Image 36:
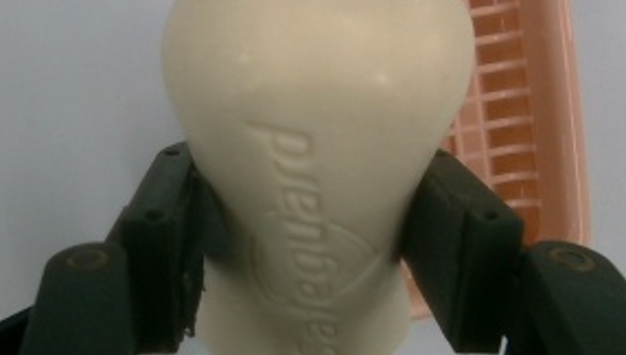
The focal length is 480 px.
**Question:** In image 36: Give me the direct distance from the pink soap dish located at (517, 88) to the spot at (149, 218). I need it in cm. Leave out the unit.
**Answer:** 14.3

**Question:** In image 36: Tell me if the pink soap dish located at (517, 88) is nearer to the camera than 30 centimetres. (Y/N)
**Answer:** Y

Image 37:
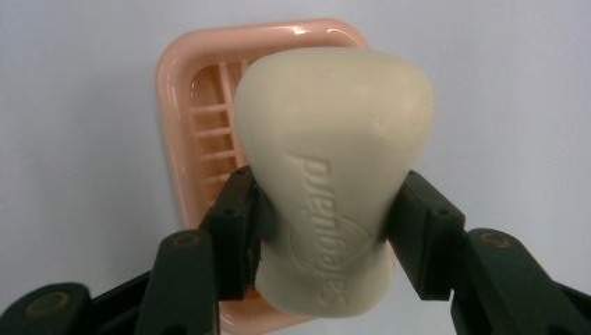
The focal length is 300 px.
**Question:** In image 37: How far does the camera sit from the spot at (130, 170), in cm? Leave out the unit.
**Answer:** 14.3

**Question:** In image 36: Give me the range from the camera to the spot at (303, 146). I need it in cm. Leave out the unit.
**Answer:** 7.8

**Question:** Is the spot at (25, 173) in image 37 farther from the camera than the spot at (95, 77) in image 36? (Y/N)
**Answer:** N

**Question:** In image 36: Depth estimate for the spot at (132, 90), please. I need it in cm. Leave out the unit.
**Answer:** 16.5

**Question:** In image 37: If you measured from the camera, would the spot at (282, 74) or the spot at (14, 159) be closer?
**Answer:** spot at (282, 74)

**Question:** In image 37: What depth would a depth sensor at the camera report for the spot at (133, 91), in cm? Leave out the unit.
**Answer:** 13.8

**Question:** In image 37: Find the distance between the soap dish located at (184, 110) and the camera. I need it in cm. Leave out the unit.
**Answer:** 11.0

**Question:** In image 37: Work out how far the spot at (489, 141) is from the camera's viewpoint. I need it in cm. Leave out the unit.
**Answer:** 18.2

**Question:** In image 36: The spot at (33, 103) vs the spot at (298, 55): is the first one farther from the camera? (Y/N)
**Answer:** Y

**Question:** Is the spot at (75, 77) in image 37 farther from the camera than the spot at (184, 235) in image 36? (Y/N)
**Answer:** Y

